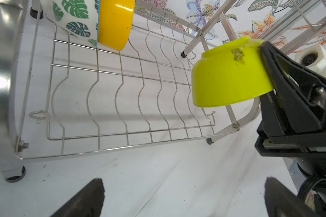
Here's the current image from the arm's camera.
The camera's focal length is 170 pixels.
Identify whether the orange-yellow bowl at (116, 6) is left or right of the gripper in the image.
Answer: Left
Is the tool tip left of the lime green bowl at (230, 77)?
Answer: Yes
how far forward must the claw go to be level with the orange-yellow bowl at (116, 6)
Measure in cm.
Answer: 16.0cm
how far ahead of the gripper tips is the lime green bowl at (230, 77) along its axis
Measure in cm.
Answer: 8.5cm
